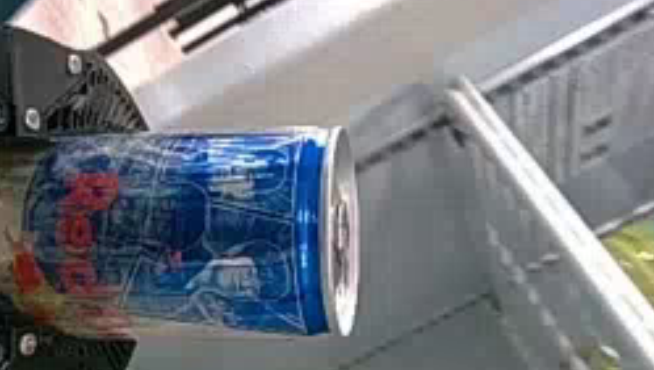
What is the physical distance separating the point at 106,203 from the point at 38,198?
1.8 centimetres

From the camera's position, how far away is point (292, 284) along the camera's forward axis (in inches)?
4.78

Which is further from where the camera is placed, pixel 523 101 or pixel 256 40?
pixel 523 101

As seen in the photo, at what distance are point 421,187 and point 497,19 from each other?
0.123 m

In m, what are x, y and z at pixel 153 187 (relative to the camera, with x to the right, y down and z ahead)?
(-0.039, 0.001, 0.128)

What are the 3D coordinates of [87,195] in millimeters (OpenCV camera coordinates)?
(-54, 2, 130)

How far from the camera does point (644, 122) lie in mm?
419

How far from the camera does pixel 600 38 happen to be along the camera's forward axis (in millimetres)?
329

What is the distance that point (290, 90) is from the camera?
28.2 centimetres

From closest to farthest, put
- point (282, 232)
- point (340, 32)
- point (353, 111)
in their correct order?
point (282, 232), point (340, 32), point (353, 111)

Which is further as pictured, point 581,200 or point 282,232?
point 581,200

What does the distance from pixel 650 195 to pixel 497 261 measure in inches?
7.14

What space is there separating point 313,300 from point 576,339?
282mm

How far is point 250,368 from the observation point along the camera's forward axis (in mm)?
497

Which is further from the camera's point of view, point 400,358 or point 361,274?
point 400,358

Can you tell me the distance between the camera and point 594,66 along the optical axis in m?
0.346

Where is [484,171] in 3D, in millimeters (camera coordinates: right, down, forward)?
(98, -8, 357)

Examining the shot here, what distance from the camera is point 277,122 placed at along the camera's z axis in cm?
29.3

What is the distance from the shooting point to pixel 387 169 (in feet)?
1.147

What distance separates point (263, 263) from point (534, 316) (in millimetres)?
343

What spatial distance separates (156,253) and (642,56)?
34.0 centimetres

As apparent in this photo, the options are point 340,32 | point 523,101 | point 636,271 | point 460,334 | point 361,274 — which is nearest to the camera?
point 636,271

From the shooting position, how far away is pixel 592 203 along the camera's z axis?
48.3cm
